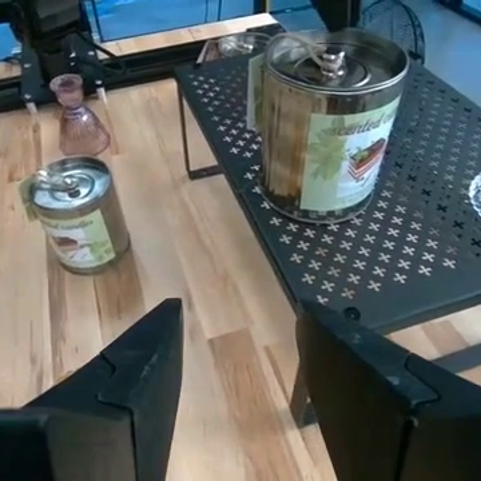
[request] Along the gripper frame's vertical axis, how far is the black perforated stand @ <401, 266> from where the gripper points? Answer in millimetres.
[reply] 44 millimetres down
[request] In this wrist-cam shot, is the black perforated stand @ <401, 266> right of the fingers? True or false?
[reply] True
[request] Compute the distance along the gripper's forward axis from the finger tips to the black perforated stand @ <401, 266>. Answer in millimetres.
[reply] 127 millimetres
